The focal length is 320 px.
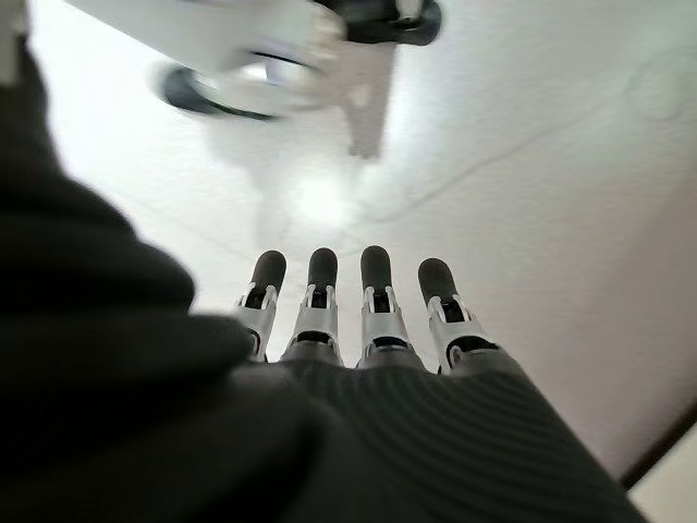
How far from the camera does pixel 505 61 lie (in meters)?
0.228

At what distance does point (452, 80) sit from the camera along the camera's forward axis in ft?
0.765
